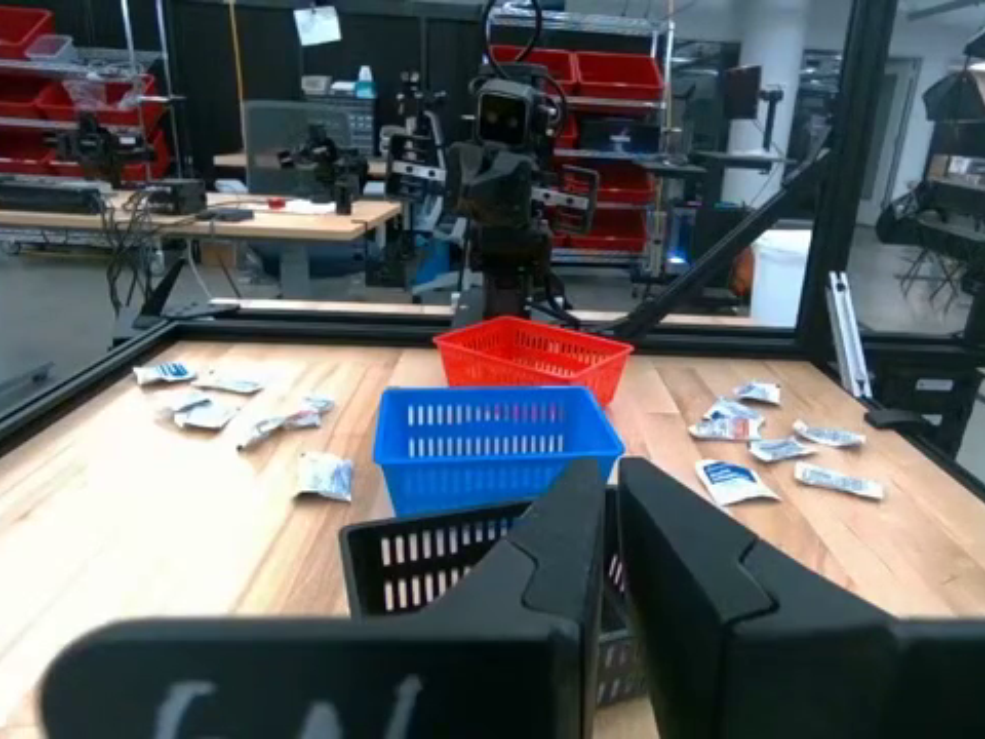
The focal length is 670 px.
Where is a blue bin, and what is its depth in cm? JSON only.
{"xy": [468, 469], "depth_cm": 39.9}
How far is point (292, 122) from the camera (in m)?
2.37
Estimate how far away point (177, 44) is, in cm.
288.4
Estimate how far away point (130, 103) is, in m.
2.84
